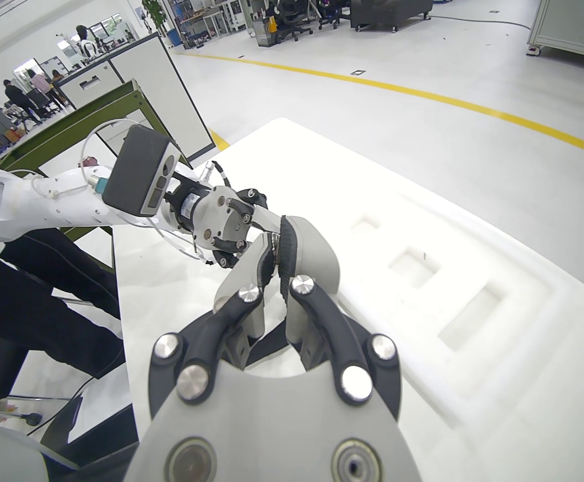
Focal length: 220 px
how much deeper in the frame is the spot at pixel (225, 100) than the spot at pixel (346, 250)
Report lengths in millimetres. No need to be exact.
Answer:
2266mm more distance.
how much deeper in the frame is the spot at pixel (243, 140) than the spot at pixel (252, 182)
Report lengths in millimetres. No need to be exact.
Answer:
133mm more distance.
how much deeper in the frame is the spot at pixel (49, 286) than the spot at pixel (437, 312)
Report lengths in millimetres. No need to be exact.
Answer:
339mm more distance.
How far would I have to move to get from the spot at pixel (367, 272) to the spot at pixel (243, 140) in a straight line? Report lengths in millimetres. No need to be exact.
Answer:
I'd say 548mm.
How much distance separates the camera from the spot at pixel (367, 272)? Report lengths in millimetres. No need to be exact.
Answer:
About 293mm from the camera.
